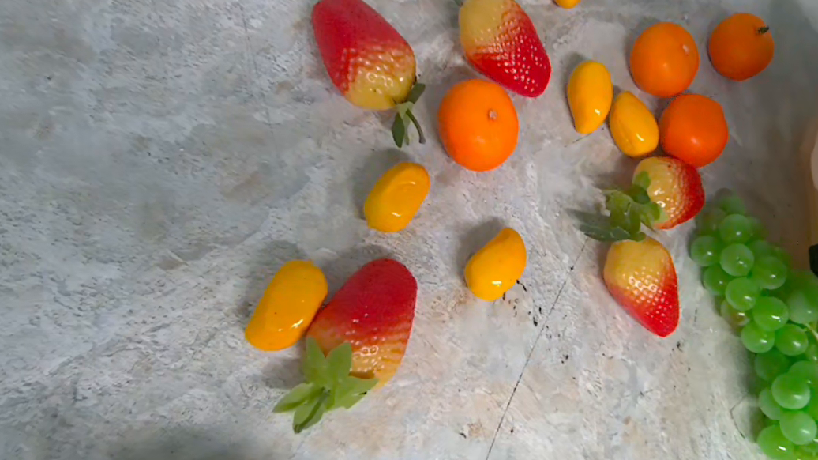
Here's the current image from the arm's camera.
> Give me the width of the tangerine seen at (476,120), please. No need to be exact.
That'd be about 40 mm.
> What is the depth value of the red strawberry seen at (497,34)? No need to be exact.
Its depth is about 276 mm.
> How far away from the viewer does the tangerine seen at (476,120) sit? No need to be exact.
261 mm or so.
